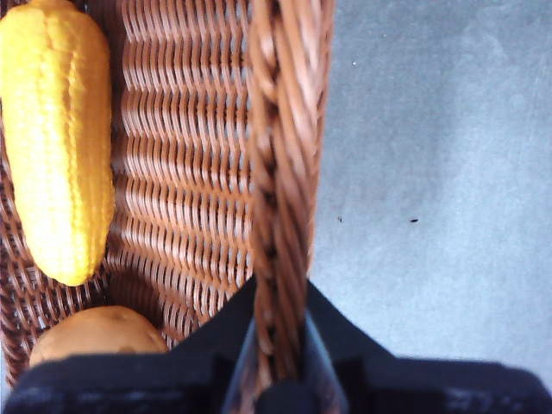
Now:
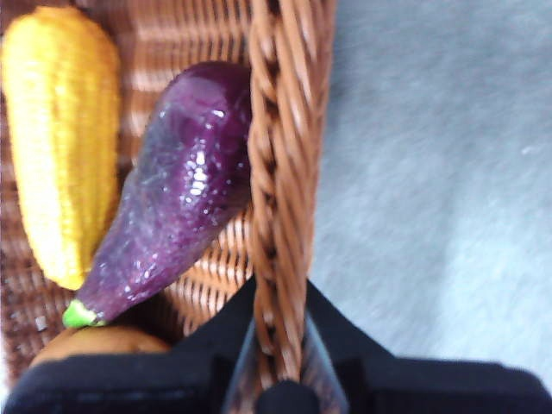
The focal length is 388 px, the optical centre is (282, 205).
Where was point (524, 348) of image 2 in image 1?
[372, 176]
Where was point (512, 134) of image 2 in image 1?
[342, 55]
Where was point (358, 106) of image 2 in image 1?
hidden
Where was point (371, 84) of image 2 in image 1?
hidden
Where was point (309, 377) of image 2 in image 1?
on the gripper
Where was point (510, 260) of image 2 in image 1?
[355, 125]
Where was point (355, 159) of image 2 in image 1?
hidden
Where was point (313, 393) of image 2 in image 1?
on the gripper
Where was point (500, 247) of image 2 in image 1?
[349, 119]
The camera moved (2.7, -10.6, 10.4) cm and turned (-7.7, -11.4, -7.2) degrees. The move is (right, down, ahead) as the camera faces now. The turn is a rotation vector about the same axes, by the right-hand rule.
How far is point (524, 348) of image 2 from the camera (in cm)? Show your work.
Match in image 1: (372, 176)
Lens distortion: small
Corrected for the turn = (372, 176) rotated by (7.7, 11.4, 7.2) degrees = (468, 136)
Disparity in y = 136 - 348 = -212 px
Pixels from centre = 136 - 205 = -69 px
Depth = (focal length * move down - pixels from centre * move ahead) / disparity = (388 * (-10.6) - (-69) * 10.4) / (-212) = (-4112.8 - (-717.6)) / (-212) = -3395.2 / (-212) = 16.0 cm
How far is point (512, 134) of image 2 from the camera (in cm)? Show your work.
Match in image 1: (342, 55)
Lens distortion: small
Corrected for the turn = (342, 55) rotated by (7.7, 11.4, 7.2) degrees = (456, -5)
Disparity in y = -5 - 134 = -139 px
Pixels from centre = -5 - 205 = -210 px
Depth = (focal length * move down - pixels from centre * move ahead) / disparity = (388 * (-10.6) - (-210) * 10.4) / (-139) = (-4112.8 - (-2184)) / (-139) = -1928.8 / (-139) = 13.9 cm
